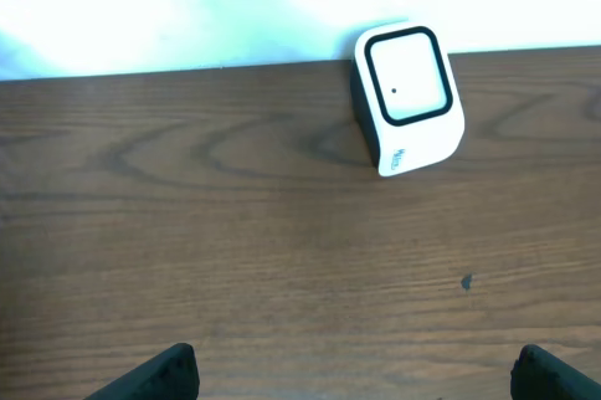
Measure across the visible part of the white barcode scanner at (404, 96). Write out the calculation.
Actual size ≈ 13.6 cm
Edge pixels: (384, 26), (424, 165)
Size in pixels = √((424 - 384)² + (165 - 26)²) = 145 px
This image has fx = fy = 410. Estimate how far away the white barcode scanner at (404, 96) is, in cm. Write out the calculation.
Distance from the camera = focal length × actual size / size in pixels = 410 × 13.6 / 145 = 38.5 cm
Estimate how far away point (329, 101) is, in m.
0.443
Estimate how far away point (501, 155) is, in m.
0.445
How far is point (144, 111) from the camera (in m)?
0.417
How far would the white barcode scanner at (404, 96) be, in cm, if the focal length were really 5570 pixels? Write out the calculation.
Distance from the camera = focal length × actual size / size in pixels = 5570 × 13.6 / 145 = 522.4 cm
